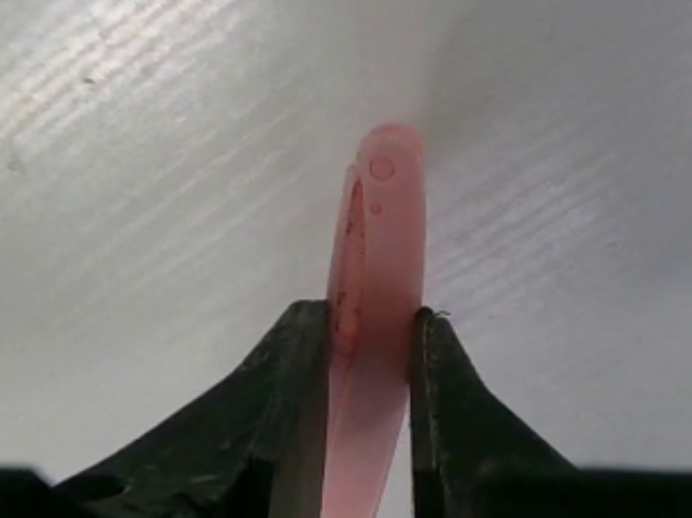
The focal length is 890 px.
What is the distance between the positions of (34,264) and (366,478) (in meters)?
0.082

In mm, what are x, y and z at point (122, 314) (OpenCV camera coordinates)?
(-47, 12, 192)

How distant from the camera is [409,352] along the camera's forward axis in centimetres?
14.1

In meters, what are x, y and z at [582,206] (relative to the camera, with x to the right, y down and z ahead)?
(0.048, -0.011, 0.177)

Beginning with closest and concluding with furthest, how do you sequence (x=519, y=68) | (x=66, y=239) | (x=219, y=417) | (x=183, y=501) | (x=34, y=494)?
1. (x=34, y=494)
2. (x=183, y=501)
3. (x=219, y=417)
4. (x=519, y=68)
5. (x=66, y=239)

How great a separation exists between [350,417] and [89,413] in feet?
0.257

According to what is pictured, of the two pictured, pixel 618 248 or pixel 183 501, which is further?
pixel 618 248

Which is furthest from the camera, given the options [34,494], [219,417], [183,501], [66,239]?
[66,239]

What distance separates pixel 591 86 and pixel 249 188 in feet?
0.229

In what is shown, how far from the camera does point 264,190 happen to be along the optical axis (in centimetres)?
17.8

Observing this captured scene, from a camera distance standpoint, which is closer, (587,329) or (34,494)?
(34,494)

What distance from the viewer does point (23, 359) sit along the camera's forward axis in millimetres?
198

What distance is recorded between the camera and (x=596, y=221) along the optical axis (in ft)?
0.585

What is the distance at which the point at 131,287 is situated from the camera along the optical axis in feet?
0.620

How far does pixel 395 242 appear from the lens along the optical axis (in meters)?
0.144

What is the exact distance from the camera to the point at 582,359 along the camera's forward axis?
0.634ft

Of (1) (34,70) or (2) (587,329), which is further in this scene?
(2) (587,329)

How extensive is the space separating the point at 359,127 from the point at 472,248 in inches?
1.37

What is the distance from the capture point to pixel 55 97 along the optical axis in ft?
0.562

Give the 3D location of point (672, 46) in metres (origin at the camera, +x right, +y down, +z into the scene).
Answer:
(0.062, -0.040, 0.161)

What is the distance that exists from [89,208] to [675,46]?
11.9 centimetres

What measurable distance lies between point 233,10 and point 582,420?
0.118 metres

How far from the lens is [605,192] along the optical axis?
0.575ft
